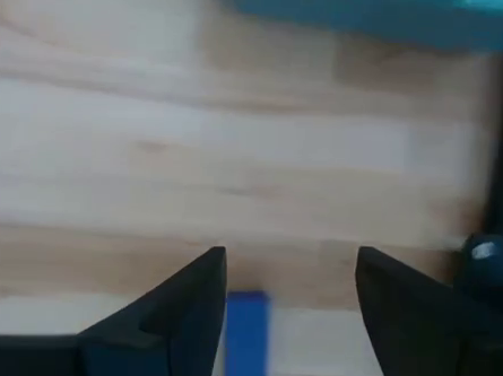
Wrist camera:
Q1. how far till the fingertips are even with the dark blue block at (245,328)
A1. 7.0 cm

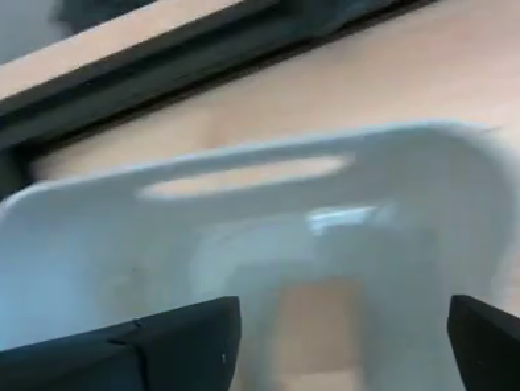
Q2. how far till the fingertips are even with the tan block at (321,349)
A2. 5.5 cm

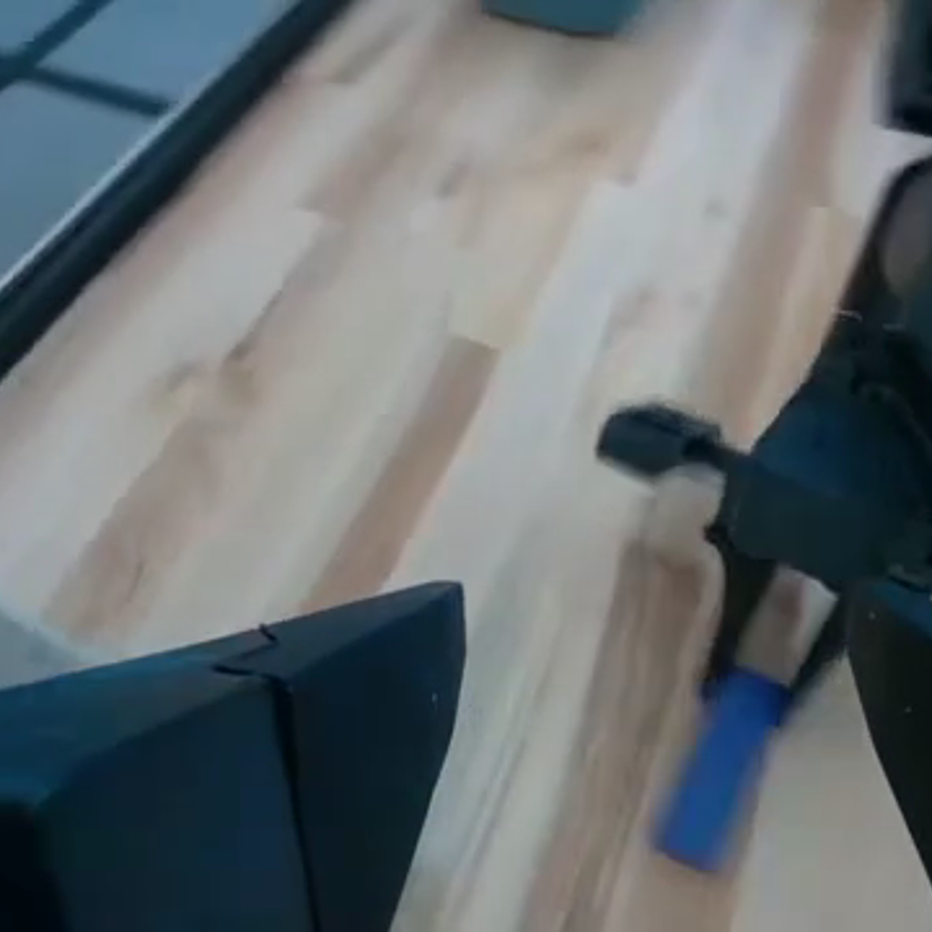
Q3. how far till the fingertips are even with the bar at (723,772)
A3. 16.8 cm

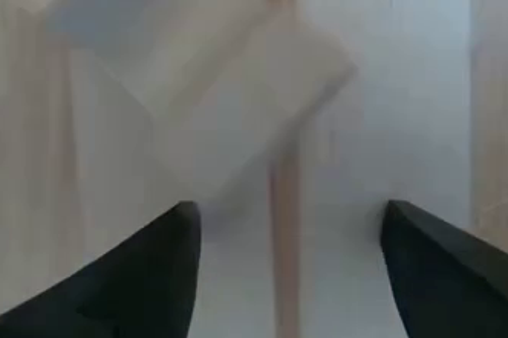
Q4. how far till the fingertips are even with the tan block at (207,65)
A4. 0.9 cm

